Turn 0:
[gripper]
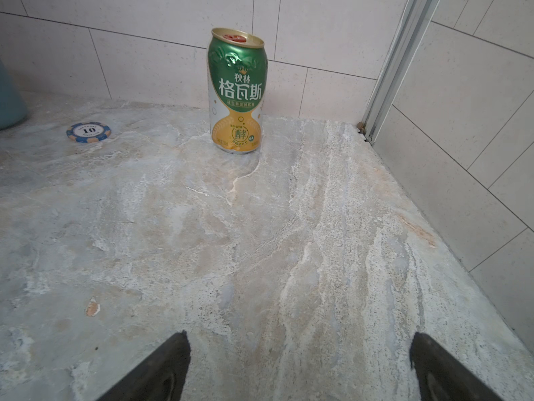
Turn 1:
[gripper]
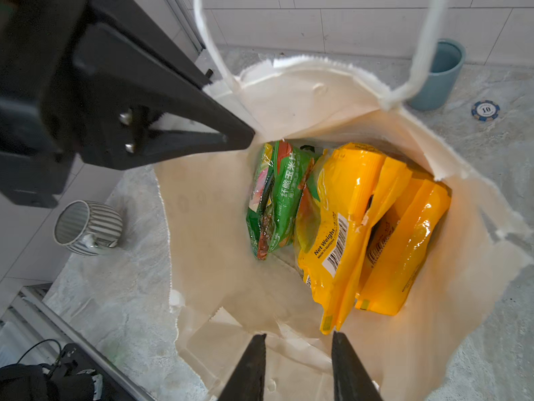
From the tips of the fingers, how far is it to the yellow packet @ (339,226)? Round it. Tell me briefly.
10 cm.

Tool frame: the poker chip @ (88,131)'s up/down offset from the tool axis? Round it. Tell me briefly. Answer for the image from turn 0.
5 cm up.

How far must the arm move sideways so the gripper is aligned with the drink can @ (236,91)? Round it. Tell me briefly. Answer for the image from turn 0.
About 6 cm left.

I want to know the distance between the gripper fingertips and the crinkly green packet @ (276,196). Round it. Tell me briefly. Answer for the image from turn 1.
It's 18 cm.

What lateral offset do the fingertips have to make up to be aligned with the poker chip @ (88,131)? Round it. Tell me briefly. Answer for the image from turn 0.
Looks like 25 cm left.

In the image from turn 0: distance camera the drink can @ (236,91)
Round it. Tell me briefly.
The camera is 24 cm from the drink can @ (236,91).

